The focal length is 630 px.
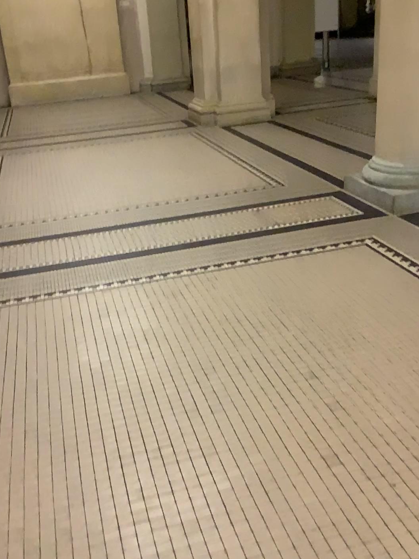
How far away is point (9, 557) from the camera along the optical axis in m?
1.72

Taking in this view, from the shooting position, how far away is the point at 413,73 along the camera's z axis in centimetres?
406

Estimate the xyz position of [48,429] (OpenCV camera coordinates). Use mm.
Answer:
(-581, 541, 2262)

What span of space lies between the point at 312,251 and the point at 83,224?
1673 mm

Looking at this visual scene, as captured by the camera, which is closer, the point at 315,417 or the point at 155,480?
the point at 155,480

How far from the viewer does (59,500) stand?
1.92 meters

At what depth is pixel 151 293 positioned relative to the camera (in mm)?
3367

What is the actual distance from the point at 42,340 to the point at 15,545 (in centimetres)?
129

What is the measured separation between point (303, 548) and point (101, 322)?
66.0 inches

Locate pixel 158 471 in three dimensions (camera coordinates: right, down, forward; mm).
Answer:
(-164, 609, 2006)

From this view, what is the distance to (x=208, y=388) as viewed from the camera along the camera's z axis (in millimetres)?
2449

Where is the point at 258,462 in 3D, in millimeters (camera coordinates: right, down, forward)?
(157, 581, 2014)

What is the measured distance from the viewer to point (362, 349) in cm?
264

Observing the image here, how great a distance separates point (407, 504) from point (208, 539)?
0.57 metres

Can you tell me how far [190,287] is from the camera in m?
3.39

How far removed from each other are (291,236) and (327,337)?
1.31 meters

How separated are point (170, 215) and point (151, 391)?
7.27ft

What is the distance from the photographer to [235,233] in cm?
410

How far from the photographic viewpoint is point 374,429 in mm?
2134
